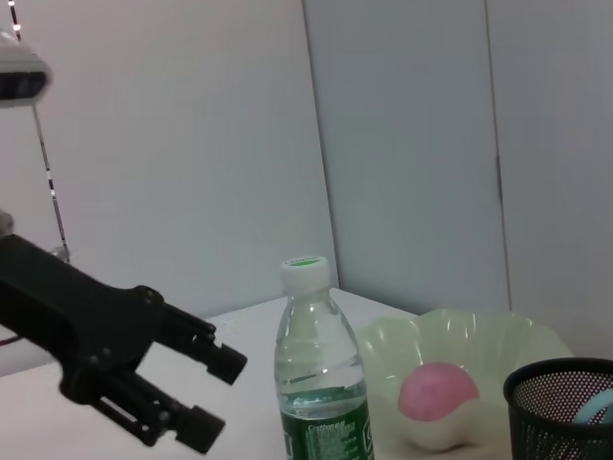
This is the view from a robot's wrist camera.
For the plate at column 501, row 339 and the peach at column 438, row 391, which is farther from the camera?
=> the plate
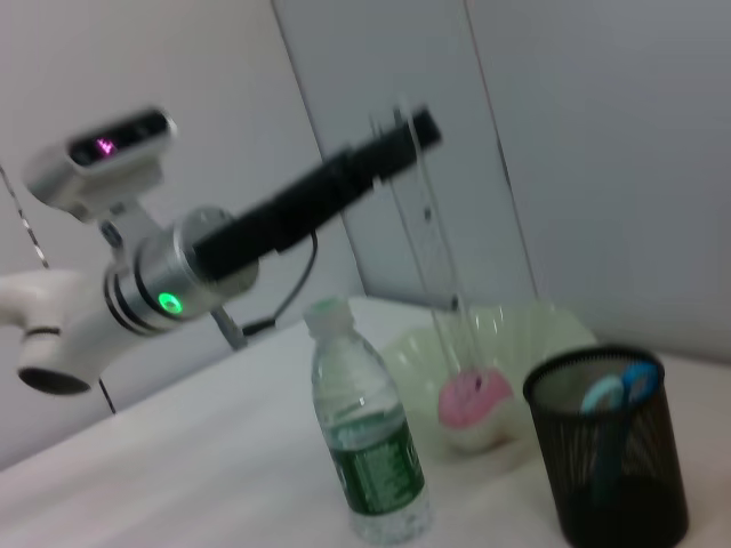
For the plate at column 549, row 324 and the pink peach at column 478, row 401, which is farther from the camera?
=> the plate
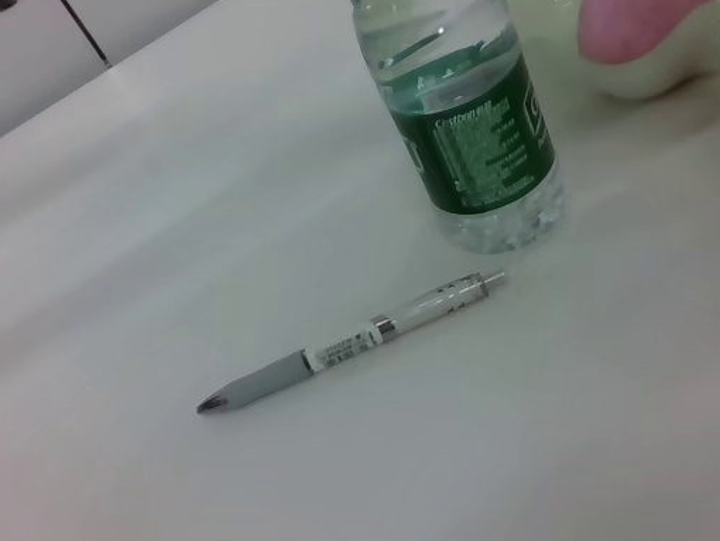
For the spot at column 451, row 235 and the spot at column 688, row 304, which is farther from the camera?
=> the spot at column 451, row 235
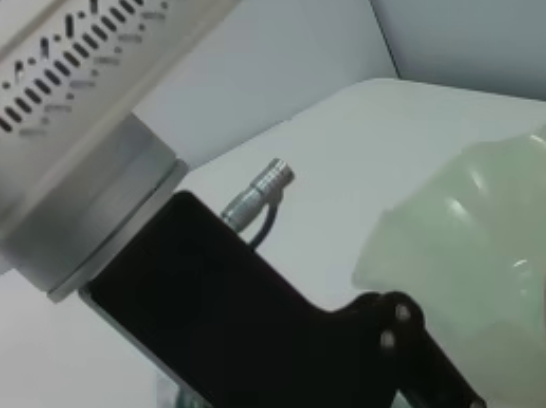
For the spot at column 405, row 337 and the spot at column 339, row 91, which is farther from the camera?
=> the spot at column 339, row 91
